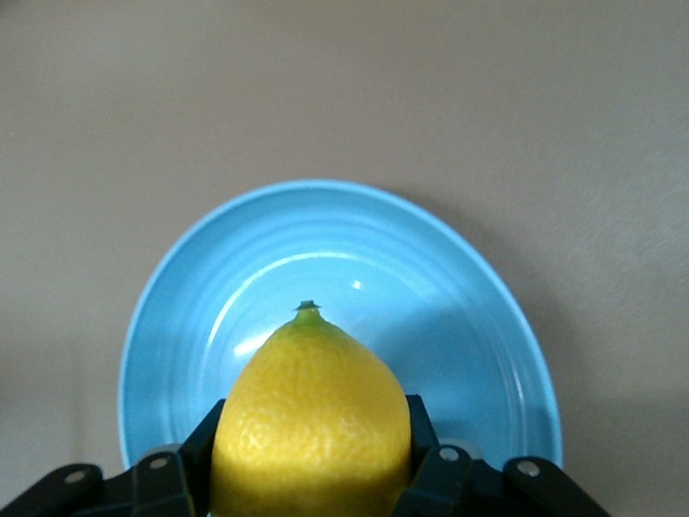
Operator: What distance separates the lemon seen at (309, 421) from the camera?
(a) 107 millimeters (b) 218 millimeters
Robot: a
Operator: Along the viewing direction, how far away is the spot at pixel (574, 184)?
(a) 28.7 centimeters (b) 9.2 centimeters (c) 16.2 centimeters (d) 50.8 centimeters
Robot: c
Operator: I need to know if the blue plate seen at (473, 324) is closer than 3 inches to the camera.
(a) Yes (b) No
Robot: b
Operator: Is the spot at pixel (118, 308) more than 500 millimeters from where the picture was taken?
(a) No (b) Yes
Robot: a
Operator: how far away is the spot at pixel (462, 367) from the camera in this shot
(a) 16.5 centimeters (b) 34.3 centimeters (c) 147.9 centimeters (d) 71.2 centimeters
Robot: a
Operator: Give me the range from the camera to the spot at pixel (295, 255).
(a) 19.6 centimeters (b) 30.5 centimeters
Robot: a
